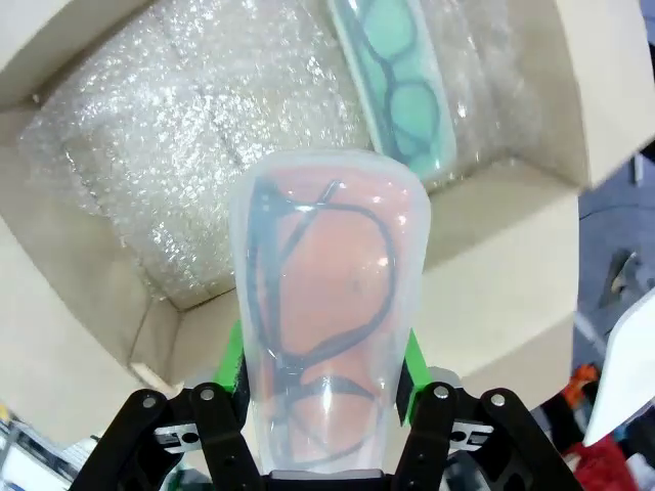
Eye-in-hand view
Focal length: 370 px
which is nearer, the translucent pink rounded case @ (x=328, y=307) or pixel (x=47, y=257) the translucent pink rounded case @ (x=328, y=307)
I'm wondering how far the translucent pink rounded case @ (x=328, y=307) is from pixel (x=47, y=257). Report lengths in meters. 0.203 m
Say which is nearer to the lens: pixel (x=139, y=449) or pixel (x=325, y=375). pixel (x=139, y=449)
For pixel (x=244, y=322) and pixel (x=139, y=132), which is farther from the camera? pixel (x=139, y=132)
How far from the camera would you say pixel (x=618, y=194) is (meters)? 1.385 m
